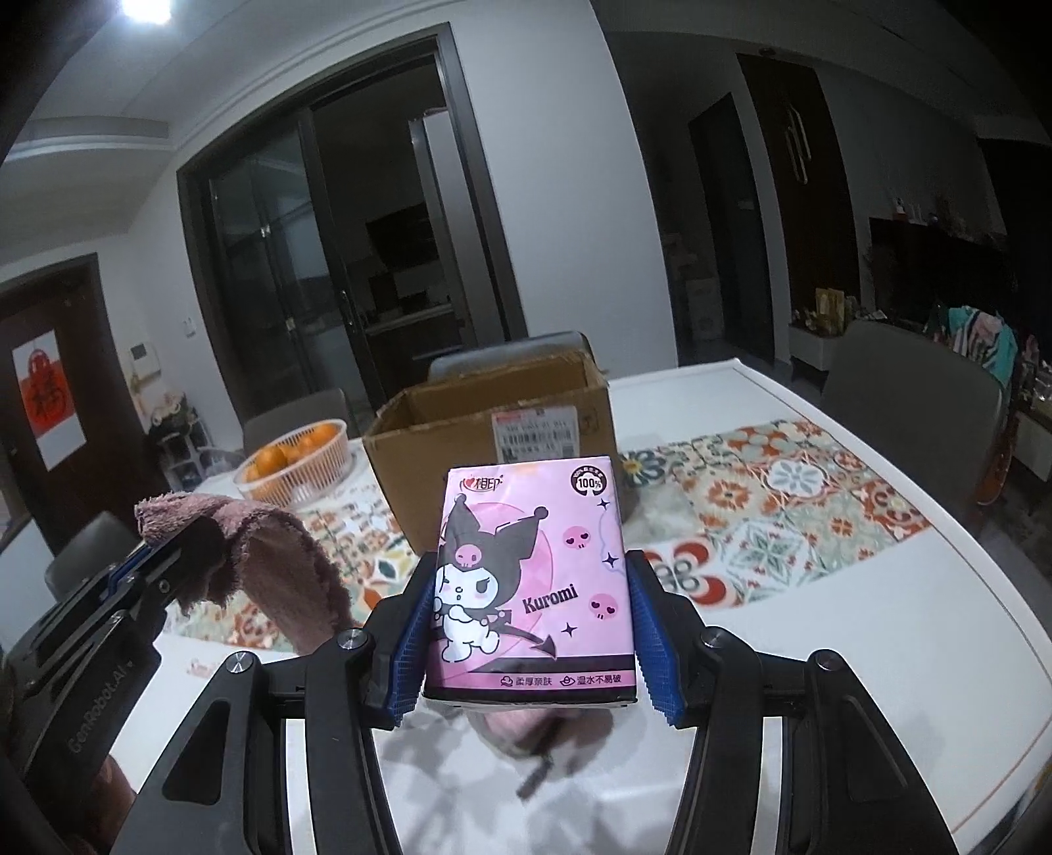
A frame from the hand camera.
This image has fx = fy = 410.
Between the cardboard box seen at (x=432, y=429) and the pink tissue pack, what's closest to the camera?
The pink tissue pack.
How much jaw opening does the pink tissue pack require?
4.8 centimeters.
